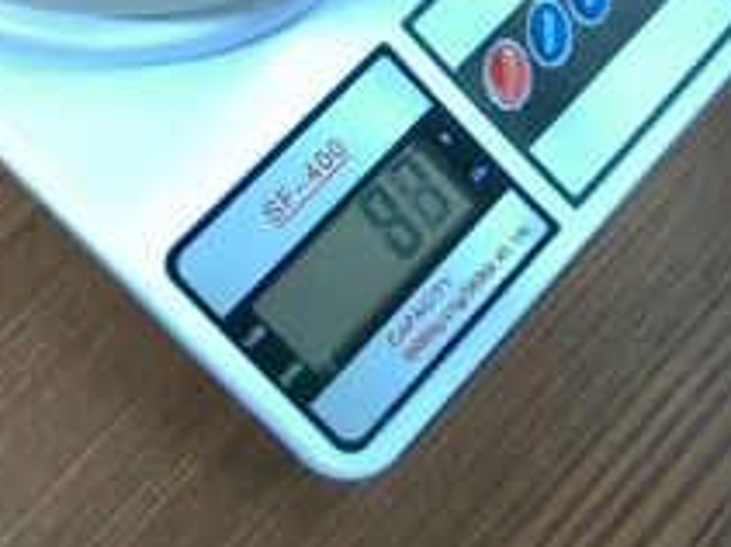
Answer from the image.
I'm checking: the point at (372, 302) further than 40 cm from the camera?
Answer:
nope
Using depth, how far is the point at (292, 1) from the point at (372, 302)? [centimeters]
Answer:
Close to 6.4 cm.
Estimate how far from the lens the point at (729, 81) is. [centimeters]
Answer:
Estimated at 28.2 cm.
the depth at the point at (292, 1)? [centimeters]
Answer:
That's 22.6 cm.
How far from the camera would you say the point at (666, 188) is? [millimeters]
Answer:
About 273 mm.
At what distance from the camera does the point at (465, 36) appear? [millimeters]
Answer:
Approximately 245 mm.
